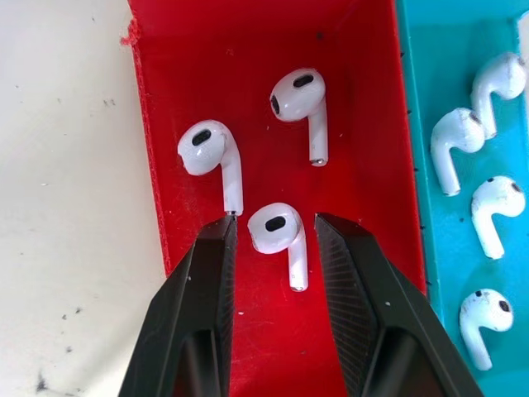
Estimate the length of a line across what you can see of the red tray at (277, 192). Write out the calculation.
True span ~ 8.8 cm
Edges: (157, 207), (412, 177)
Apparent span = sqrt((412 - 157)**2 + (207 - 177)**2) = 257 px
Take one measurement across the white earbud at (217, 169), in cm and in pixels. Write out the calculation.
True span ~ 3.6 cm
Edges: (195, 124), (240, 214)
Apparent span = sqrt((240 - 195)**2 + (214 - 124)**2) = 101 px
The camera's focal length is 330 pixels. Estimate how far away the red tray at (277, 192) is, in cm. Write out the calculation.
Distance from the camera = focal length * true span / apparent span = 330 * 8.8 / 257 = 11.3 cm
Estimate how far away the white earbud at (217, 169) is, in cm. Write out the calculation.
Distance from the camera = focal length * true span / apparent span = 330 * 3.6 / 101 = 11.8 cm
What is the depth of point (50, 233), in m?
0.119
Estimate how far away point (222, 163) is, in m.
0.118
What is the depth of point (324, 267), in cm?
9.3
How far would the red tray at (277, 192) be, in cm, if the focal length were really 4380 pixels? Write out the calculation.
Distance from the camera = focal length * true span / apparent span = 4380 * 8.8 / 257 = 150.0 cm
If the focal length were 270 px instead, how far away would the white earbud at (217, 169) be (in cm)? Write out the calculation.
Distance from the camera = focal length * true span / apparent span = 270 * 3.6 / 101 = 9.6 cm
